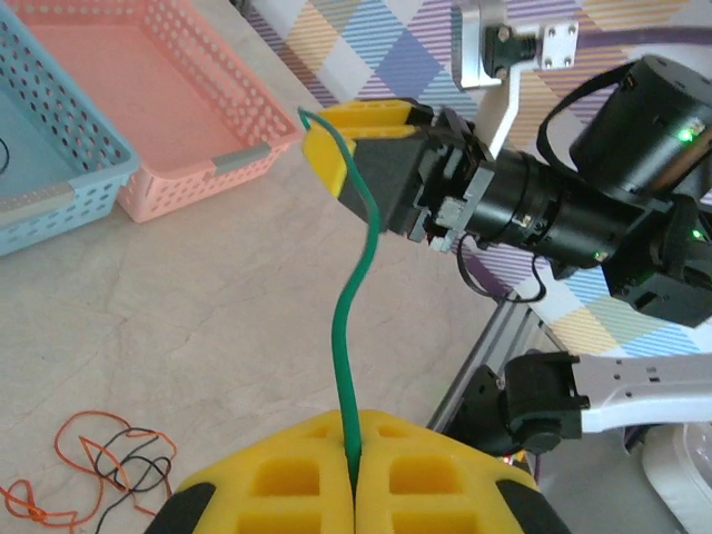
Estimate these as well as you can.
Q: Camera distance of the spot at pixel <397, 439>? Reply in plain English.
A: It's roughly 3.0in from the lens.
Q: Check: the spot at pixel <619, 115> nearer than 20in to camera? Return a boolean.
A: true
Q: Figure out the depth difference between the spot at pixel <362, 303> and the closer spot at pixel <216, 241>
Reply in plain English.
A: by 2.9in
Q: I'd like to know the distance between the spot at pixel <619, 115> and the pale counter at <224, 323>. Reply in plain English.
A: Around 13.9in, point to point.
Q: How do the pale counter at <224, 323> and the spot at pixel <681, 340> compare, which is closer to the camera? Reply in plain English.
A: The pale counter at <224, 323> is closer.
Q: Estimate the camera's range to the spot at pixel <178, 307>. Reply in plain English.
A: It's 15.9in away.
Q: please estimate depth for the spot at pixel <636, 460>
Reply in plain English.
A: The depth is 22.9in.
